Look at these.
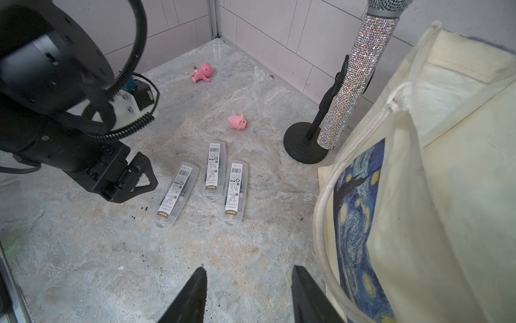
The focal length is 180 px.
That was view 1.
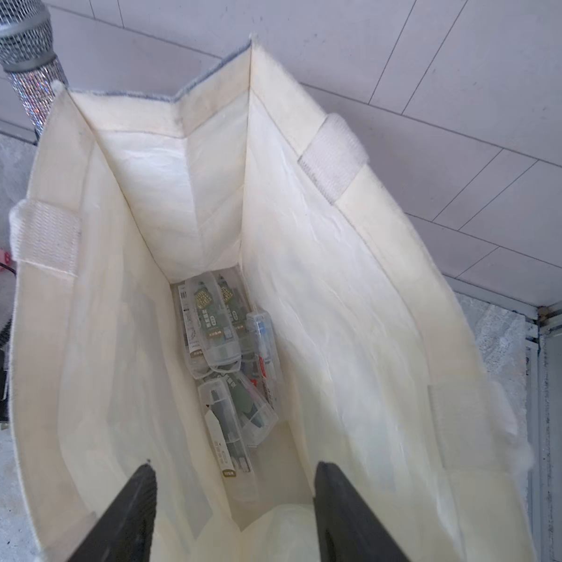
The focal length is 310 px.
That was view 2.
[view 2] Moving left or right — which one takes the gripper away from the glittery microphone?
right
